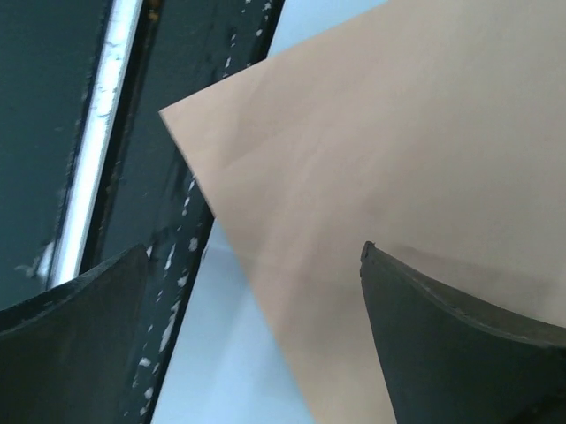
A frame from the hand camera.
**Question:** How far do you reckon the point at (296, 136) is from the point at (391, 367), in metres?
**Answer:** The actual distance between the point at (296, 136) and the point at (391, 367) is close to 0.091 metres.

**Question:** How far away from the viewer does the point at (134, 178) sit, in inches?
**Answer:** The point at (134, 178) has a depth from the camera of 6.2 inches.

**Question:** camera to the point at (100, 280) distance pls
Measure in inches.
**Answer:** Looking through the camera, the point at (100, 280) is about 4.0 inches away.

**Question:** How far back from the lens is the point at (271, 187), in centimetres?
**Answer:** Looking through the camera, the point at (271, 187) is about 16.0 centimetres away.

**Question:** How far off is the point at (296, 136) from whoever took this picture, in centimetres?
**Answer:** From the viewpoint of this photo, the point at (296, 136) is 15.5 centimetres away.

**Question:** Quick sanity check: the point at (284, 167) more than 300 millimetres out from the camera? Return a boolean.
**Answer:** false

